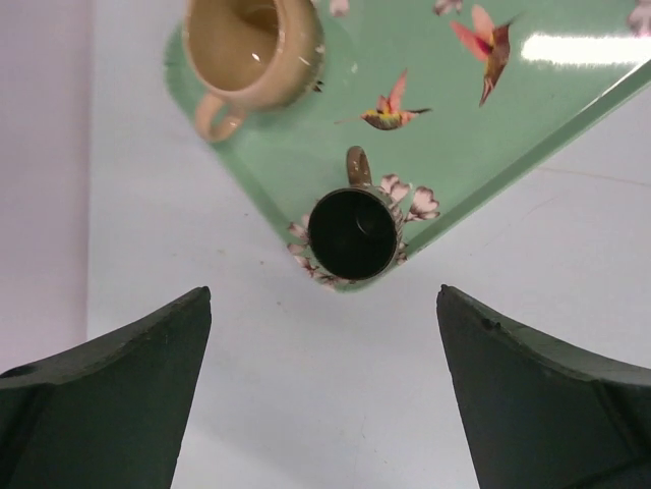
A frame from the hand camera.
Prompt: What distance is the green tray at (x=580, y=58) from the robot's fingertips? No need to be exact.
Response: 11 inches

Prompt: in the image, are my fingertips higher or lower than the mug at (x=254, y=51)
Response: lower

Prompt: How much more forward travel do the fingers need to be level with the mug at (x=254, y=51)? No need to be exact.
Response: 11 inches

